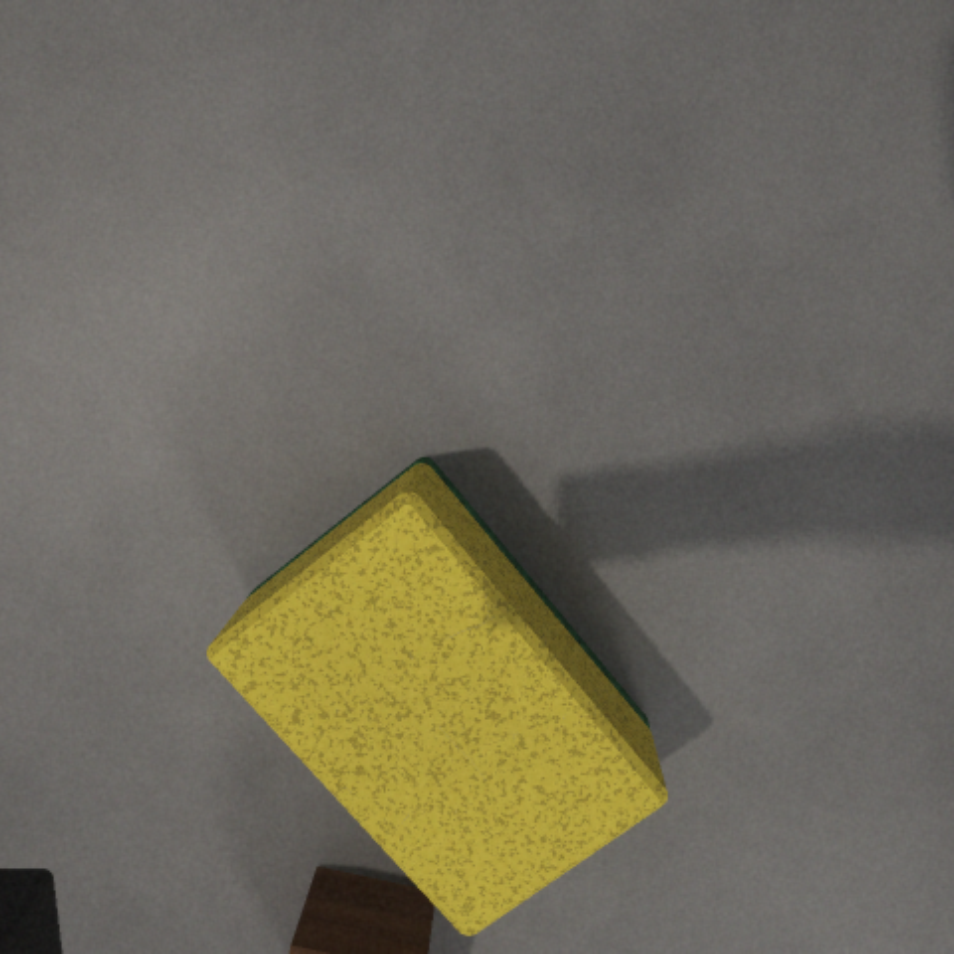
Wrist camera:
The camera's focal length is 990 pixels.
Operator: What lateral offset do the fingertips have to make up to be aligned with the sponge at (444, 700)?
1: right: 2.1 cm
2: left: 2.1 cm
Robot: 2: left: 2.1 cm
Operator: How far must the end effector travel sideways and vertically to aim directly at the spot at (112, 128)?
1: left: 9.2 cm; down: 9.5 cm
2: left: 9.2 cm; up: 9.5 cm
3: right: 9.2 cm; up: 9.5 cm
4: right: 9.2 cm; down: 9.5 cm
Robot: 2: left: 9.2 cm; up: 9.5 cm
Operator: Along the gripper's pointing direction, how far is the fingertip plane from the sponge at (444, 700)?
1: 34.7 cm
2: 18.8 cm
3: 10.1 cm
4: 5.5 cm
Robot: 3: 10.1 cm
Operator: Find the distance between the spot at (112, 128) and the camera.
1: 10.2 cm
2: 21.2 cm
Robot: 2: 21.2 cm
